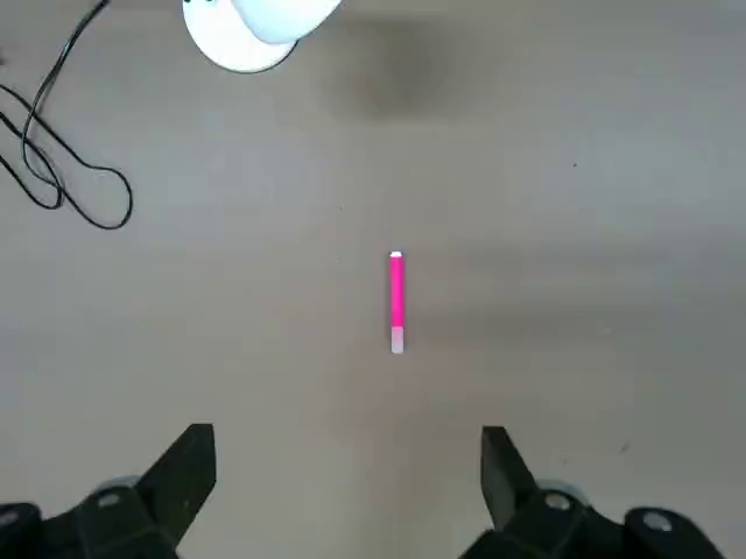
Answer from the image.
**The pink pen, left of the hand or right of it? Reply in plain English.**
Looks like right.

**Forward distance along the tool axis, fingertips to the pink pen? Reply in plain English.**
Something like 429 mm.

